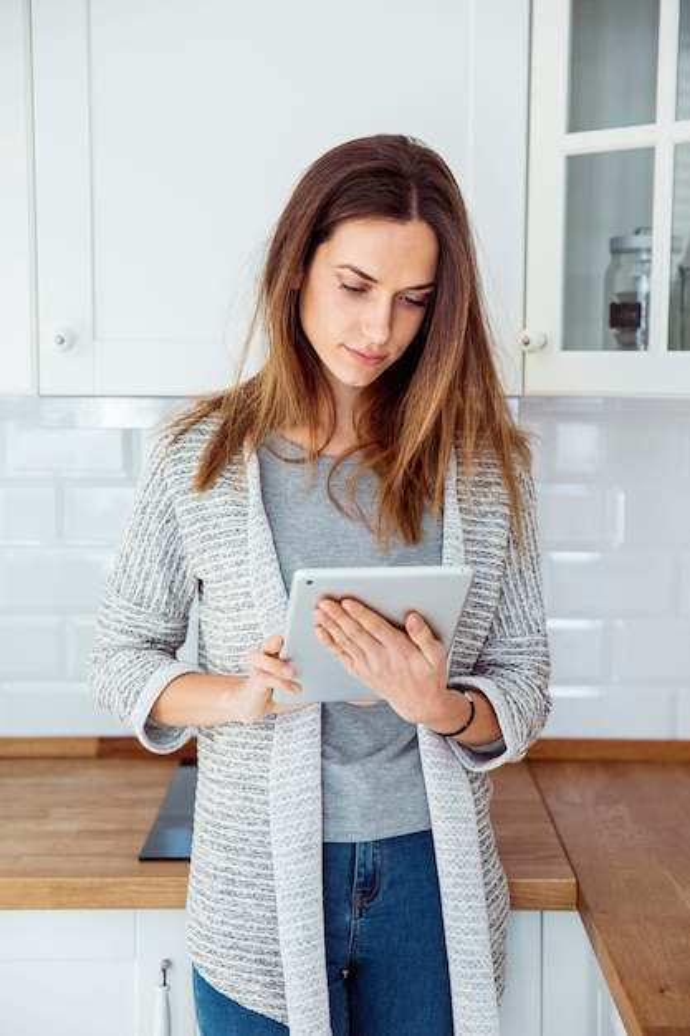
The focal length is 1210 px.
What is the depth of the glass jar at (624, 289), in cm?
160.0
